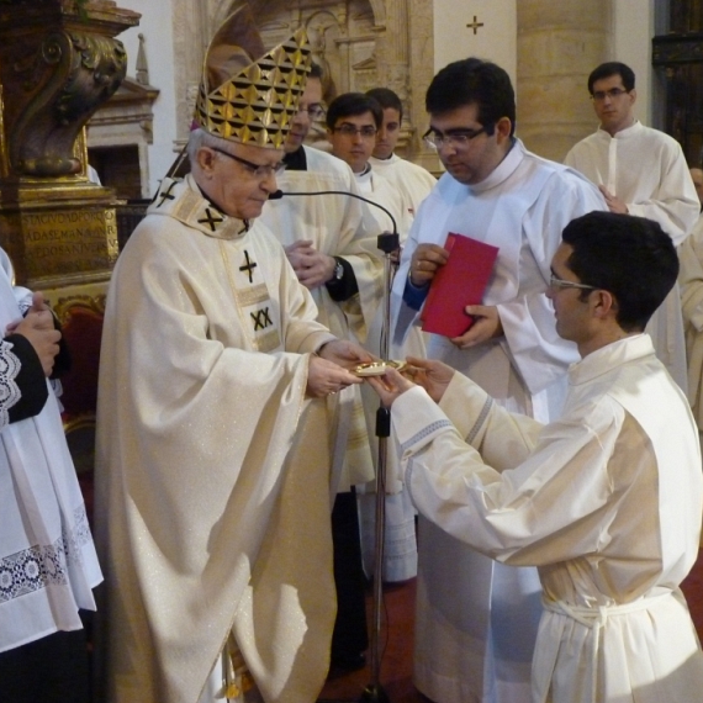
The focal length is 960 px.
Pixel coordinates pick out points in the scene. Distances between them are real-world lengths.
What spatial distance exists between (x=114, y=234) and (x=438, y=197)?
3.78 feet

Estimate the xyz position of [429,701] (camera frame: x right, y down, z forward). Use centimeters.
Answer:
(25, 112, 307)

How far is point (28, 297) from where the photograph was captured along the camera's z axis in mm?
2156

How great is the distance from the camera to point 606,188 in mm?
5478

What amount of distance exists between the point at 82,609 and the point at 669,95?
7.57m

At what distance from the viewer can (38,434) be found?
1917 mm

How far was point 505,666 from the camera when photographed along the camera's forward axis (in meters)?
2.86

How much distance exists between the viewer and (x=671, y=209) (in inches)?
203

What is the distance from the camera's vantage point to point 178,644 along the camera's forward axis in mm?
2323

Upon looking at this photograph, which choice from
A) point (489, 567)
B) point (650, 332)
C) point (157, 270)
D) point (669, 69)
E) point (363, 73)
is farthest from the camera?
point (363, 73)

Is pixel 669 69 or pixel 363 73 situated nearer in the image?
pixel 669 69

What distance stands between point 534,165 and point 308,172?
0.85 m

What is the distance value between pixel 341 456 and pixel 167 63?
31.4 ft

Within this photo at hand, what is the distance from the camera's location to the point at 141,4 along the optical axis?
11196mm

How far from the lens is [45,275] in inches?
123

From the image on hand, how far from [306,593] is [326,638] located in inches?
5.2

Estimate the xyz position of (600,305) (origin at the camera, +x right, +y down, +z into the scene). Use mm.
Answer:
(533, -99, 2055)

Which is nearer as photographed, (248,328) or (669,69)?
(248,328)

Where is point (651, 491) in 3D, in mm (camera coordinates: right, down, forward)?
(612, 285, 1954)

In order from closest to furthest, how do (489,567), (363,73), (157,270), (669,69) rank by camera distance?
1. (157,270)
2. (489,567)
3. (669,69)
4. (363,73)

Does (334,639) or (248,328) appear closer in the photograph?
(248,328)

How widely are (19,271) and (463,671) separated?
1874 mm

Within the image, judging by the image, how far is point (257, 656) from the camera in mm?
2436
